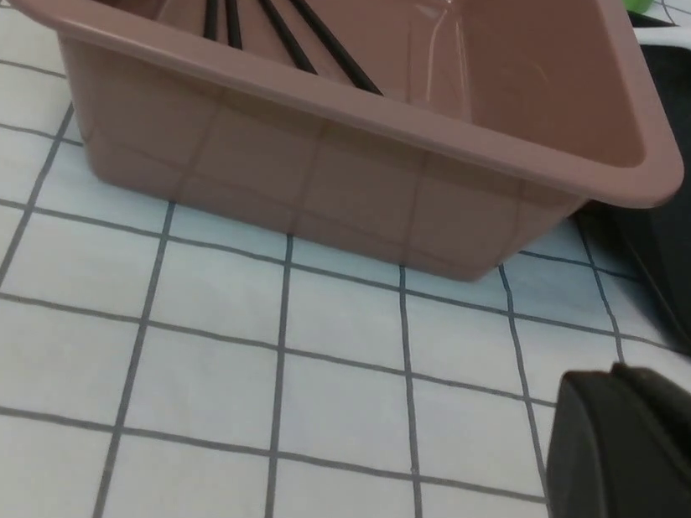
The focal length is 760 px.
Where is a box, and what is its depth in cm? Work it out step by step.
Pixel: (314, 154)
Endpoints: (74, 103), (661, 103)
Size in the image = 661 - 74 = 587 px
Real size: about 20.7 cm
Depth = focal length * real size / size in the image = 760 * 20.7 / 587 = 26.8 cm
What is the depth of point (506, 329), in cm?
30.2
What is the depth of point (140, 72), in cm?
22.9
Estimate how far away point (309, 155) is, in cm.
25.1
